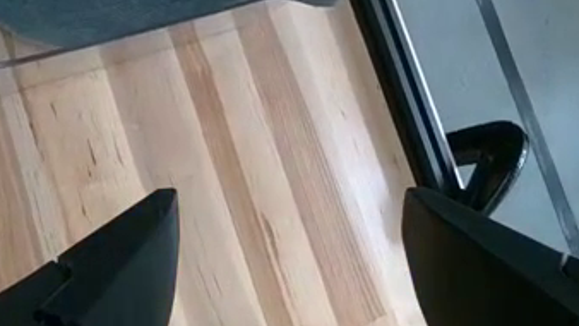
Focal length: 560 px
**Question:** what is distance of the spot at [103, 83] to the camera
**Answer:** Approximately 295 mm

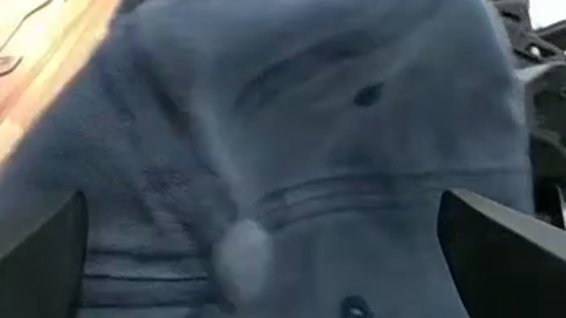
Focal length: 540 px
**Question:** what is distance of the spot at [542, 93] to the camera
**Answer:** Approximately 305 mm

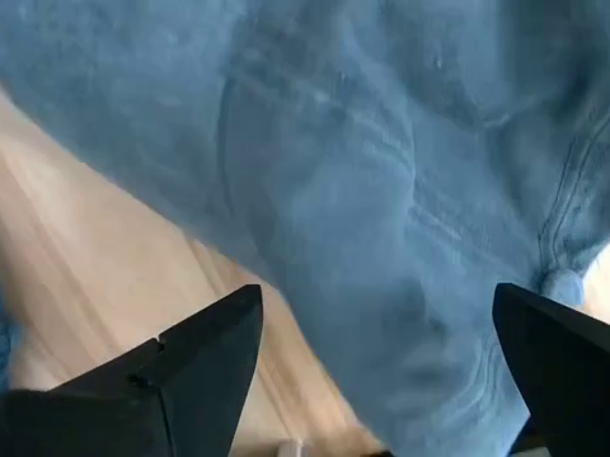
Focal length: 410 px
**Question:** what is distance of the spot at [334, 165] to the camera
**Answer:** Approximately 137 mm

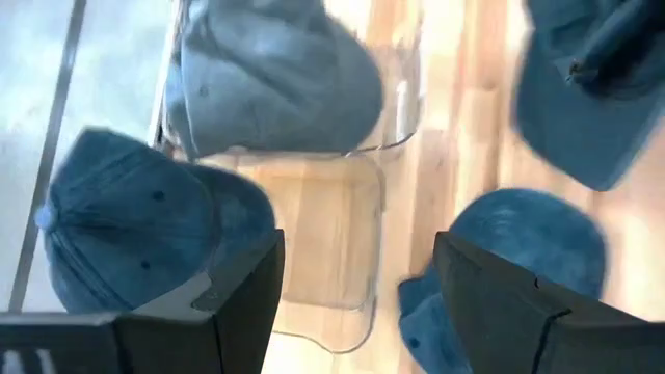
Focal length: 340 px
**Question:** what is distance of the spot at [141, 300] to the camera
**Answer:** Approximately 271 mm

